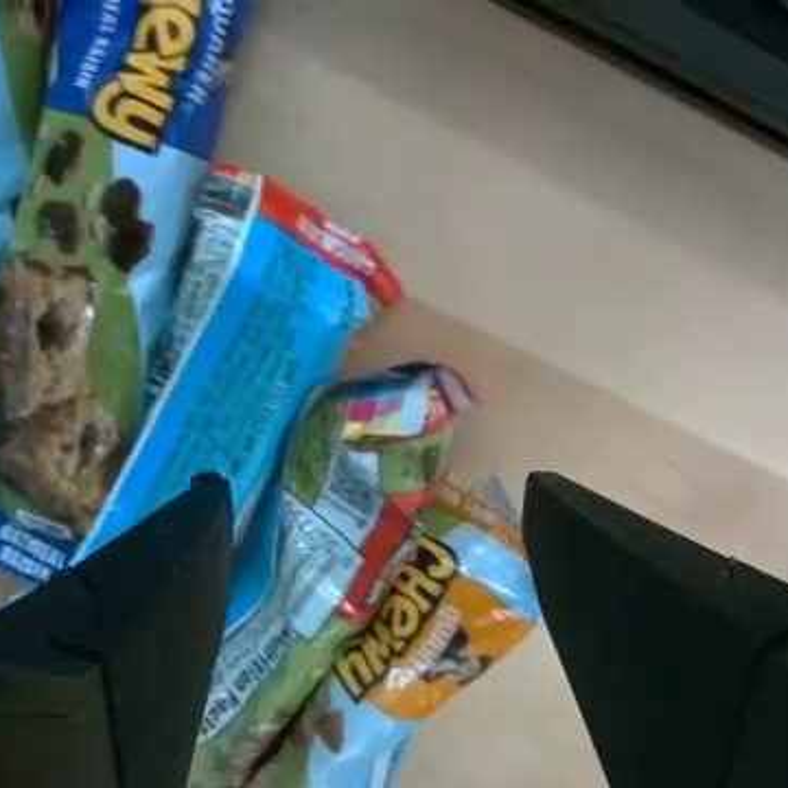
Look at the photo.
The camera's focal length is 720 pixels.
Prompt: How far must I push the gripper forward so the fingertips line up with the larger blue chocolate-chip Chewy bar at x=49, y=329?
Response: About 20mm

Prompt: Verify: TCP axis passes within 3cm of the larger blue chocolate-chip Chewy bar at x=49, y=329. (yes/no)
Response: No

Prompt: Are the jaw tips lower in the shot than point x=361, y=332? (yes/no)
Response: Yes

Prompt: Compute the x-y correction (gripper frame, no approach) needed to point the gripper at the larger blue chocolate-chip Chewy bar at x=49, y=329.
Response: 57mm left, then 23mm up

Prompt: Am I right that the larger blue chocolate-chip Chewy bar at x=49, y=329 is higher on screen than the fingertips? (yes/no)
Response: Yes

